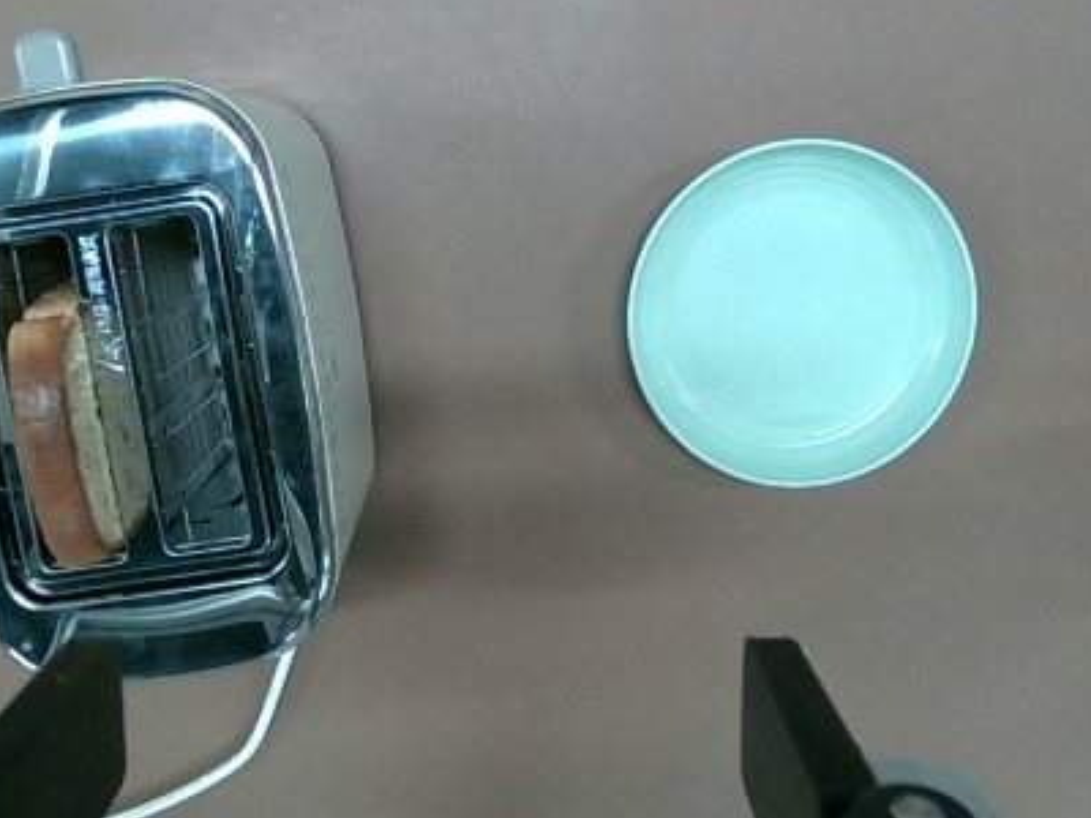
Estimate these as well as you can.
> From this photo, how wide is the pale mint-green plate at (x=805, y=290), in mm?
Somewhere near 196 millimetres.
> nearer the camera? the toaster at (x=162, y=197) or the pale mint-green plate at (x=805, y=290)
It looks like the toaster is nearer.
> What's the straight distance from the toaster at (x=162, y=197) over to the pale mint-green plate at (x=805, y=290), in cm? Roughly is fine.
roughly 36 centimetres
